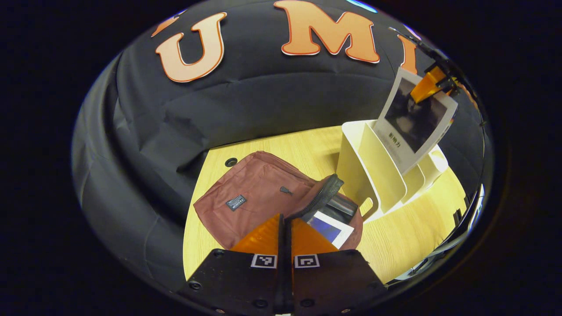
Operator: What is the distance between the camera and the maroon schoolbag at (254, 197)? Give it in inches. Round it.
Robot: Roughly 13 inches.
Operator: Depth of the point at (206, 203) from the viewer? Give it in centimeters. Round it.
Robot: Roughly 30 centimeters.
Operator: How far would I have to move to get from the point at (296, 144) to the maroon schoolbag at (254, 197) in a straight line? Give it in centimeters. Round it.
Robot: Roughly 34 centimeters.
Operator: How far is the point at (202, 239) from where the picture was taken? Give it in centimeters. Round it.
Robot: Roughly 31 centimeters.
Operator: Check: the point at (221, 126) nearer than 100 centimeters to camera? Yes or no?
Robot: Yes.
